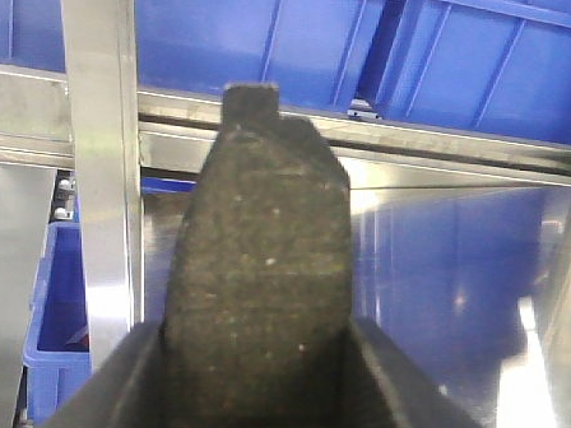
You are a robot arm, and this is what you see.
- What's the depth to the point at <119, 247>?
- Looks like 67.9 cm.
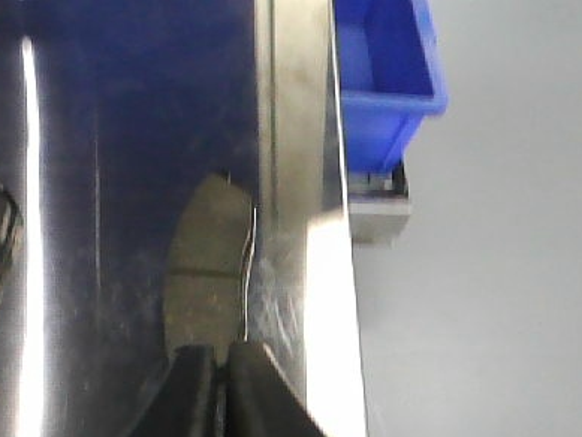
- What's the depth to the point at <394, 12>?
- Looks like 114.9 cm.
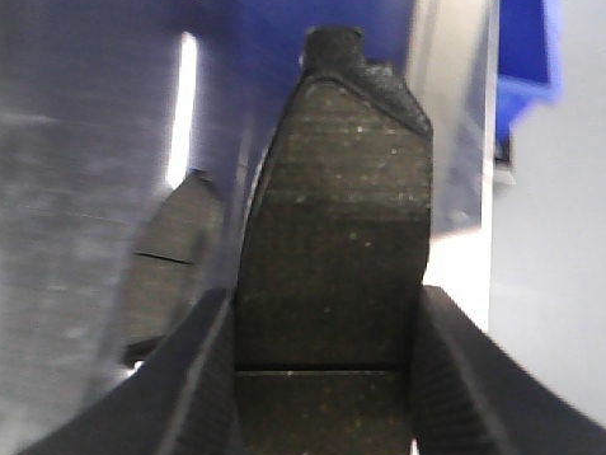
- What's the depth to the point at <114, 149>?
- Looks like 39.0 cm.
